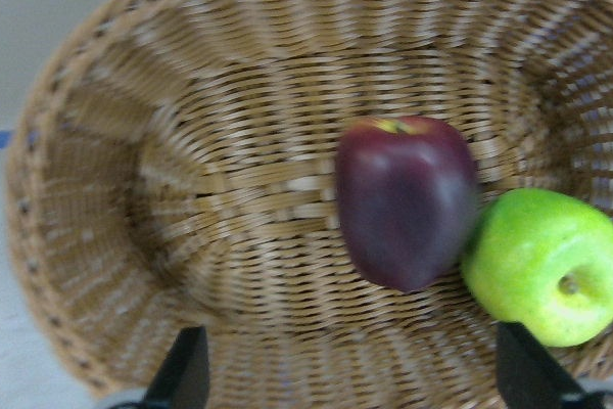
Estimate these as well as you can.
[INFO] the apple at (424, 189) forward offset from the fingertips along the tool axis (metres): 0.072
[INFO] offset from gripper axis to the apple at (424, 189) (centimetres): right by 4.1, up by 3.8
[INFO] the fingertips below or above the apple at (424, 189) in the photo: below
